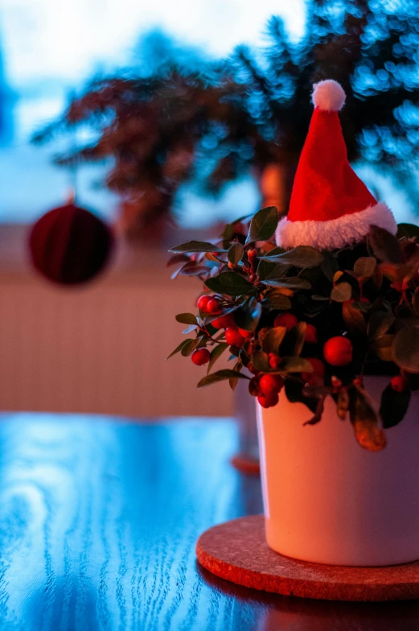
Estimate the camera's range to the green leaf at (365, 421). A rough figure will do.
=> approx. 24 in
